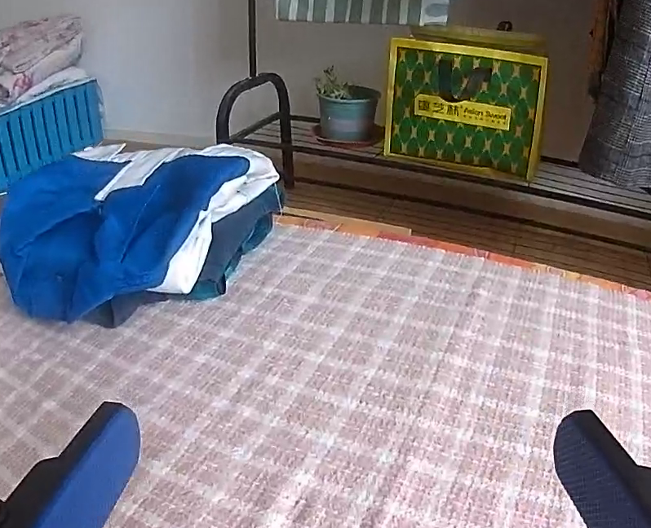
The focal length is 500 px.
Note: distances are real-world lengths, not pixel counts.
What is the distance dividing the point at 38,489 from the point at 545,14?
133.5 cm

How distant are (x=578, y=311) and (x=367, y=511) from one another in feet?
1.04

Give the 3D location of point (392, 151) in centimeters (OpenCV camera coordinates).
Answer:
(14.9, -25.2, 109.6)

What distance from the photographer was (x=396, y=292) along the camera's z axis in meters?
0.52

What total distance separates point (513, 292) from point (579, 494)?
1.482ft

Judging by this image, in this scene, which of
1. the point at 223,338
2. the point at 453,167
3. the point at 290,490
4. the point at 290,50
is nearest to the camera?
the point at 290,490

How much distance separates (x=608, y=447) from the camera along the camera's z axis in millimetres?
82

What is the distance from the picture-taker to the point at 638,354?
1.387ft

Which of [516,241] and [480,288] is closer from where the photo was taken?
[480,288]

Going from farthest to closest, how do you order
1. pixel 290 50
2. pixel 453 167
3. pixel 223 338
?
pixel 290 50 > pixel 453 167 > pixel 223 338

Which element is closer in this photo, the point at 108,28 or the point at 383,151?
the point at 383,151

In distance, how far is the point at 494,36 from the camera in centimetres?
98.7

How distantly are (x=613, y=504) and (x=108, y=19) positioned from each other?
7.303 feet

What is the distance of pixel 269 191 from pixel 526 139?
1.986ft

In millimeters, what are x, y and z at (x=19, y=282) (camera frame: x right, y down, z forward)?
(-344, 21, 491)

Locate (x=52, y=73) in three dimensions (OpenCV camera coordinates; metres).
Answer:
(-1.141, -0.784, 1.760)

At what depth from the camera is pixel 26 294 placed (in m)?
0.49

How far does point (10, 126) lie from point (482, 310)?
1.87 metres

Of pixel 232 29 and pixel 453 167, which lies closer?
pixel 453 167

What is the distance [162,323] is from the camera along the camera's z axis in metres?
0.48

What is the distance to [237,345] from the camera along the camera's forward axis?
458 millimetres

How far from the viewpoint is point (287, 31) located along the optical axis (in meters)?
1.44

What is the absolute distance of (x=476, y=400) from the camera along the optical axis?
1.280 ft
